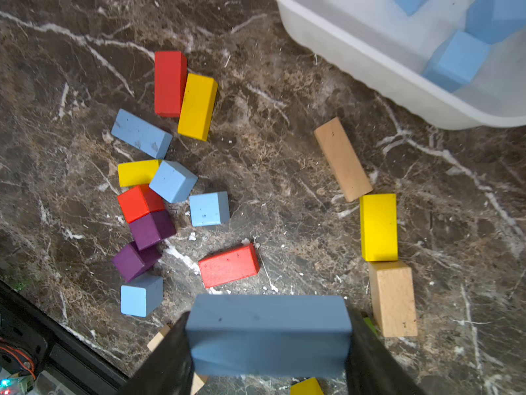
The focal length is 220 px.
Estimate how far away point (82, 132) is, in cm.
26.6
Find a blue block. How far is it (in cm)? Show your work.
Position in the image: (267, 335)
Opposite edges: (187, 334), (350, 337)
Span in pixels = √((350 - 187)² + (337 - 334)²) = 163 px
True span ≈ 6.1 cm
Distance from the camera = focal length · true span / span in pixels = 220 · 6.1 / 163 = 8.2 cm
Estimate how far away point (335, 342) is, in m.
0.08
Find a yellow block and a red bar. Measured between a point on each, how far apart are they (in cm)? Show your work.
Yellow block: at (201, 88), depth ≈ 22.9 cm
Red bar: at (170, 61), depth ≈ 23.1 cm
Difference across the image ≈ 4.3 cm
Depth difference = 23.1 - 22.9 = 0.2 cm
Distance = √(difference across the image² + depth difference²) = √(4.3² + 0.2²) = 4.3 cm
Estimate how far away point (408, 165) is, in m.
0.22
